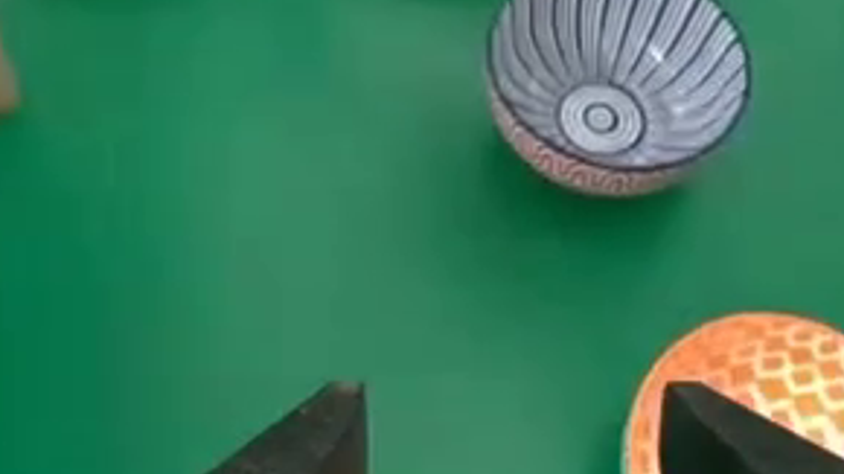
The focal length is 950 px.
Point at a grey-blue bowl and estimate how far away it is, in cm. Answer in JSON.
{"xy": [618, 74], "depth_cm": 46.9}
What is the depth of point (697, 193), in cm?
45.5
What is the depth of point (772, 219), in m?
0.451
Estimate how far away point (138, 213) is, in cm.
43.5
